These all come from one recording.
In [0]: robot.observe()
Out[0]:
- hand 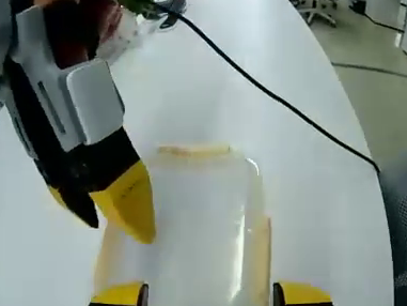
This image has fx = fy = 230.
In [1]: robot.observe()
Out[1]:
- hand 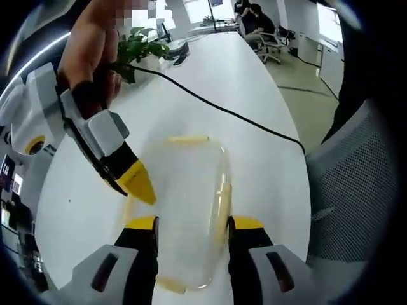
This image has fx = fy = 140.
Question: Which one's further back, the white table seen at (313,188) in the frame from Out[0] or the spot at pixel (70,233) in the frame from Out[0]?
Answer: spot at pixel (70,233) in the frame from Out[0]

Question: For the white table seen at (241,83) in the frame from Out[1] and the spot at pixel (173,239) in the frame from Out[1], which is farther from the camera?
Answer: white table seen at (241,83) in the frame from Out[1]

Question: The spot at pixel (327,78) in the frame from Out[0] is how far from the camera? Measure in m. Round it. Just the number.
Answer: 0.32

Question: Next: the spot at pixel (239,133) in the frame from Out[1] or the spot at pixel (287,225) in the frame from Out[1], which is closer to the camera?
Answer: spot at pixel (287,225) in the frame from Out[1]

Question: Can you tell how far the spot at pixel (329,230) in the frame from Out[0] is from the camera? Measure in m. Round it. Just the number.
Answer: 0.19

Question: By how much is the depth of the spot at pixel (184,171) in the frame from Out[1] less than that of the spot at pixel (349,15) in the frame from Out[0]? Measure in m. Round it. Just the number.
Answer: 2.18

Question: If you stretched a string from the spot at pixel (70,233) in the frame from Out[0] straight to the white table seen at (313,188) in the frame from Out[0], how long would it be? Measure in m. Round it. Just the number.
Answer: 0.30

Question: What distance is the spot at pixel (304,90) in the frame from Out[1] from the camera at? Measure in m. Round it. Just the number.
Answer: 1.40

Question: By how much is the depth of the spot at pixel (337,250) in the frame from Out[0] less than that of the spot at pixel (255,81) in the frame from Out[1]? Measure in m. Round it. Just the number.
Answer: 0.16

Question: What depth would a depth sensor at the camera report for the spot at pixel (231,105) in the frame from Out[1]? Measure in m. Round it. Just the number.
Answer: 0.30

